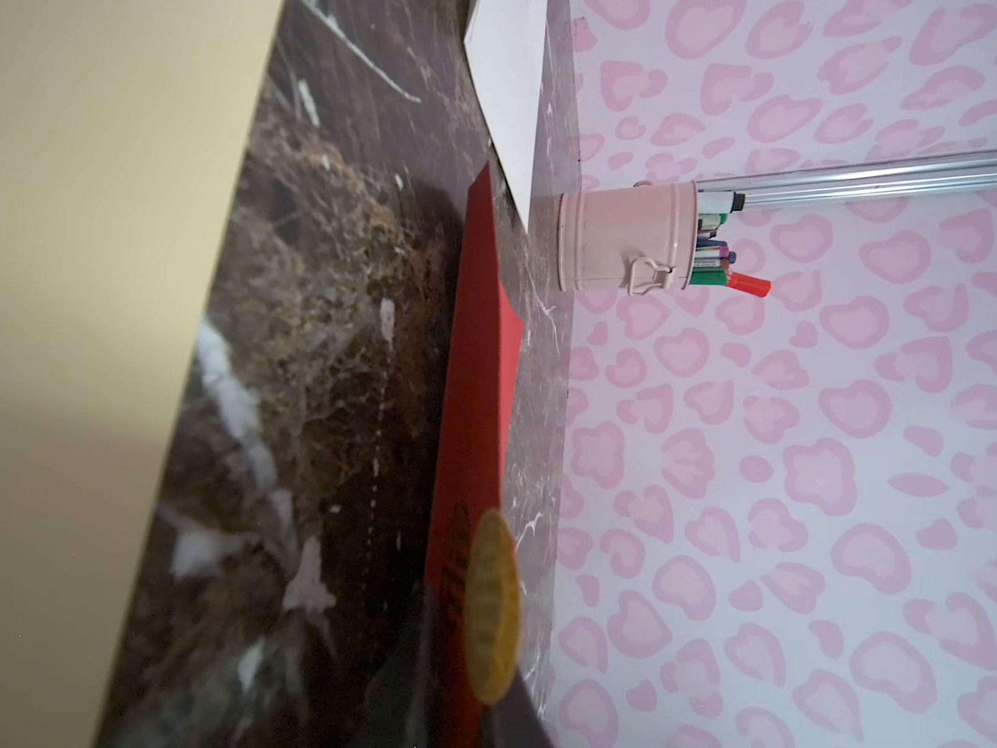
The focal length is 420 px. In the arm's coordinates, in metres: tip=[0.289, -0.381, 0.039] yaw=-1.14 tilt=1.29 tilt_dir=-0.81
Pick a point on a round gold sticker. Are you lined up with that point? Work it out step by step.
Round gold sticker: pixel (490, 601)
Where the gripper would land if lowered vertically: (371, 591)
Offset right in the image ≈ -0.021 m (measured in the arm's xy plane; from this camera angle, the point appears right of the landing spot)
Offset up in the image ≈ 0.019 m (measured in the arm's xy plane; from this camera angle, the point appears below the landing spot)
Image right, in the arm's axes = (cos(yaw), sin(yaw)) = (cos(-1.14), sin(-1.14)) = (0.418, -0.909)
Image up, in the arm's axes = (-sin(yaw), cos(yaw)) = (0.909, 0.418)
Move = offset right · image right + offset up · image up = -0.021 · (0.418, -0.909) + 0.019 · (0.909, 0.418) = (0.008, 0.027) m
New position = tip + move = (0.289, -0.381) + (0.008, 0.027) = (0.297, -0.354) m
Distance to move = √(0.008² + 0.027²) = 0.028 m
Lined up (within 0.02 m)? 0.028 ≥ 0.02, so no
